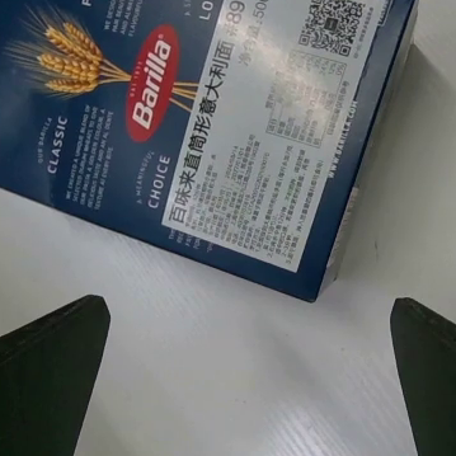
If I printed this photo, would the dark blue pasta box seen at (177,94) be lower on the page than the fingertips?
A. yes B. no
B
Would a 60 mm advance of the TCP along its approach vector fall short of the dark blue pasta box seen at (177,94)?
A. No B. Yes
B
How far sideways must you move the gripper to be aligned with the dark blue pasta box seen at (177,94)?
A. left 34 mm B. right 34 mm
A
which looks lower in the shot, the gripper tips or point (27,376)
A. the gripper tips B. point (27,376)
B
